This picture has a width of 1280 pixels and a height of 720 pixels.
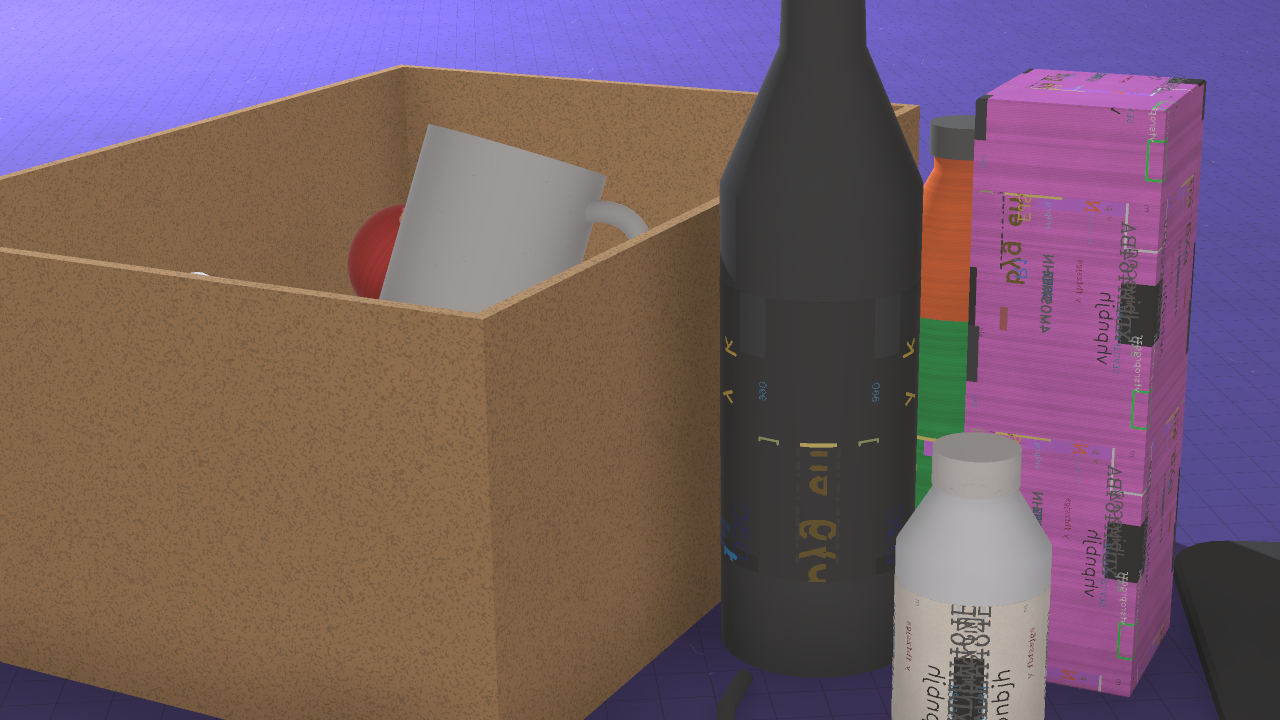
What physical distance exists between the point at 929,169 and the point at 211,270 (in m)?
0.782

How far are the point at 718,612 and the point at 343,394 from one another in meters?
0.223

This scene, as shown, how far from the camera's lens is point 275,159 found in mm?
1048

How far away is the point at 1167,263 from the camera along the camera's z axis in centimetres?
75.0

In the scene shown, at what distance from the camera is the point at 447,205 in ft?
2.961

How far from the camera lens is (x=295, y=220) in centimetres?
106.9

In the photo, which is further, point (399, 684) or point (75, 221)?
point (75, 221)

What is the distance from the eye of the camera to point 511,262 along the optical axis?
2.956 feet

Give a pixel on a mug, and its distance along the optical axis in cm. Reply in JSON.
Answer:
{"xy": [492, 222], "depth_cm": 89.8}

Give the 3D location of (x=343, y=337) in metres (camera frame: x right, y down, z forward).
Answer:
(-0.099, -0.008, 0.703)

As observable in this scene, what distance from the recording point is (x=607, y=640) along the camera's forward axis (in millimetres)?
784

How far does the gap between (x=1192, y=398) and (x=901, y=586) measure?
0.449 m

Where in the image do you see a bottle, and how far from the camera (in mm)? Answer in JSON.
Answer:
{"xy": [971, 591], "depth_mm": 699}

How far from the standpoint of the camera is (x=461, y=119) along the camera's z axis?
3.706ft

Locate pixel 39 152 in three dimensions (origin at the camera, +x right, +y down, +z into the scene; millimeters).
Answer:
(-506, -175, 1767)

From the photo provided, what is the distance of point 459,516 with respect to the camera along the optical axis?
701 mm

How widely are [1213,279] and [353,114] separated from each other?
57.2cm

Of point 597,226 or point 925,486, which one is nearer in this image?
point 925,486

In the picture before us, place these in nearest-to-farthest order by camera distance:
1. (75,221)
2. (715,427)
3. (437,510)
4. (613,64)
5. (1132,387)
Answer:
(437,510), (1132,387), (715,427), (75,221), (613,64)
